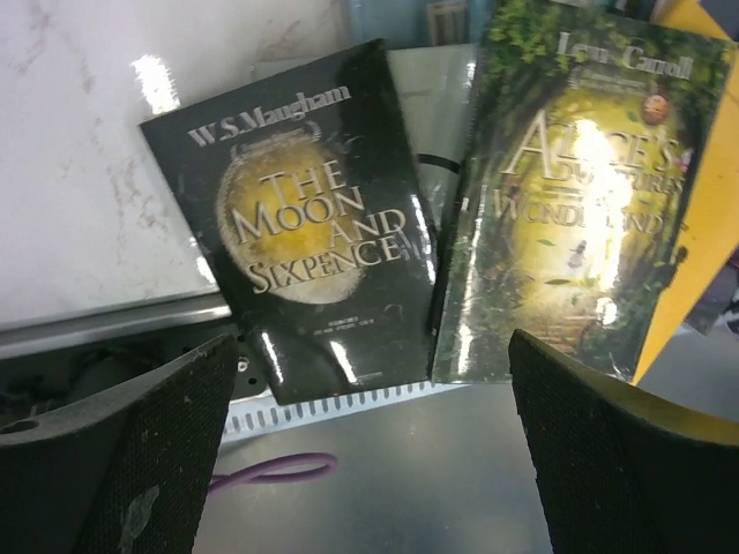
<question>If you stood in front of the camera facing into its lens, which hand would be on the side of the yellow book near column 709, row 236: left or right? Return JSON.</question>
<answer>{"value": "left"}</answer>
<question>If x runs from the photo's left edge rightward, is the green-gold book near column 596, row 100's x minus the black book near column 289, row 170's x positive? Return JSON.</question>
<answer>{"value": "yes"}</answer>
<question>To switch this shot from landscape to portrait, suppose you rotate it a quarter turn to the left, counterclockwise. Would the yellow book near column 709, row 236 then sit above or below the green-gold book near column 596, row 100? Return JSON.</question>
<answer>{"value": "above"}</answer>
